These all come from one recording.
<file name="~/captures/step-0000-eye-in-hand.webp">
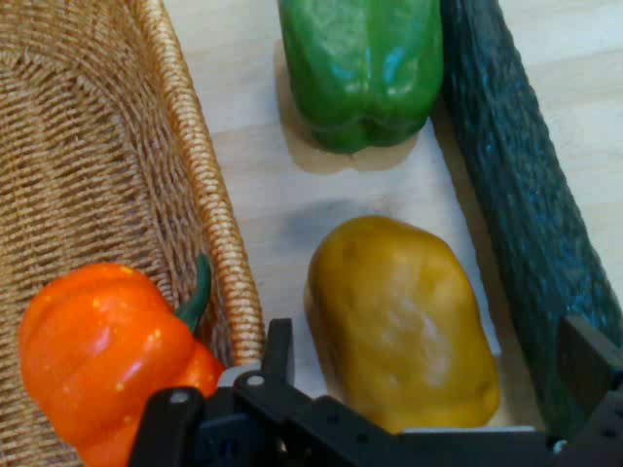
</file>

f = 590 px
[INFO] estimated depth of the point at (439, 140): 277 mm
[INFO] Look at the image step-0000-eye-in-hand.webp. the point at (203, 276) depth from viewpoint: 216 mm
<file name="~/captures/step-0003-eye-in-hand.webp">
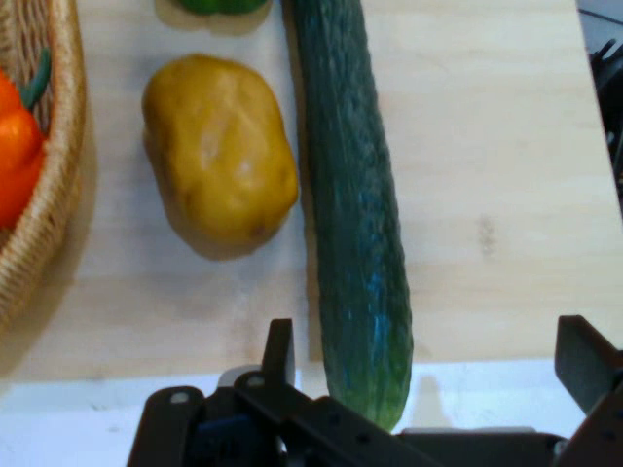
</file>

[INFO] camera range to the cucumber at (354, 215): 242 mm
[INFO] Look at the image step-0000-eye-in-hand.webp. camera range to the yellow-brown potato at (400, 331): 201 mm
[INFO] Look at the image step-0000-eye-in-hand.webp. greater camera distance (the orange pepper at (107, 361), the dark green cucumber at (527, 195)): the dark green cucumber
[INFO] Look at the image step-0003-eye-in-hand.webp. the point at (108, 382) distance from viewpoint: 266 mm
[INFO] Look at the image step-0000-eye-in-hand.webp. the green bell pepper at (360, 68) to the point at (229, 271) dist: 98 mm
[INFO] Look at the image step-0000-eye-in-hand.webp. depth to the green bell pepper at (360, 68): 231 mm
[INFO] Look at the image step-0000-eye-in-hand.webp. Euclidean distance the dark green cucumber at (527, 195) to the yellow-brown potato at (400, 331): 75 mm
